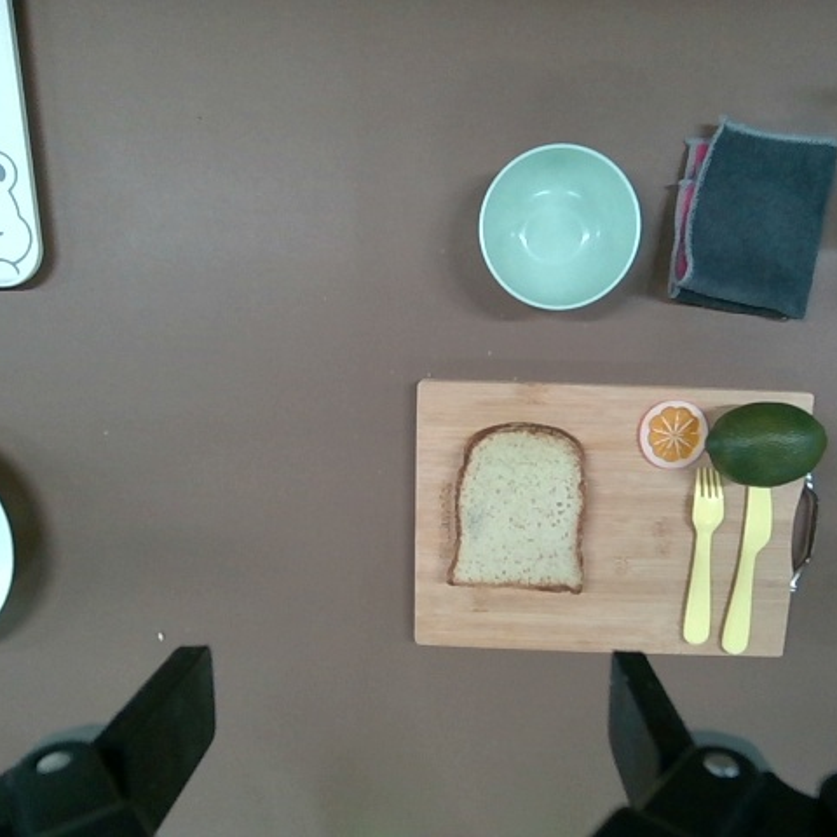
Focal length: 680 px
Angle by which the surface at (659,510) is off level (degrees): 2 deg
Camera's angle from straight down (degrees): 11 deg
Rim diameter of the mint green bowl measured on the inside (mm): 108 mm
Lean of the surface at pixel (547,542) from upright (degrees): 88 deg
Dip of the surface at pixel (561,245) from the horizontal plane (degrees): 5 deg
